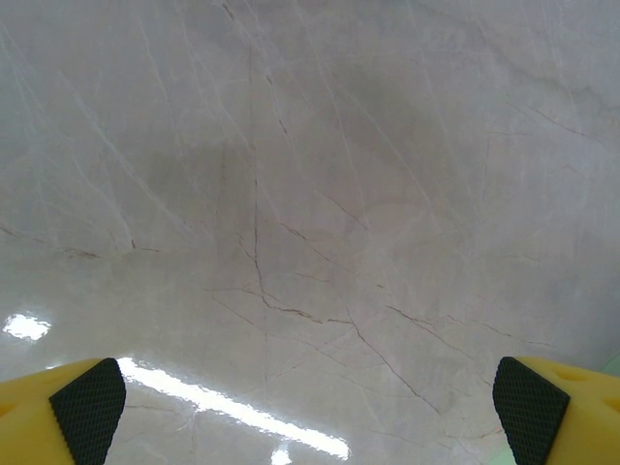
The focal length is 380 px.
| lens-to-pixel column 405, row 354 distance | 6.0 in |
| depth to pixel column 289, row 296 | 5.4 in |
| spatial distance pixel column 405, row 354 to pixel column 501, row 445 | 2.8 in |
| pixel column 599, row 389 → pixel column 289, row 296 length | 3.5 in |
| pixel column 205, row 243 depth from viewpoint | 5.0 in |
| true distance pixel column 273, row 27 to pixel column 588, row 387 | 5.0 in |
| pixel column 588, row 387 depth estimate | 2.8 in |
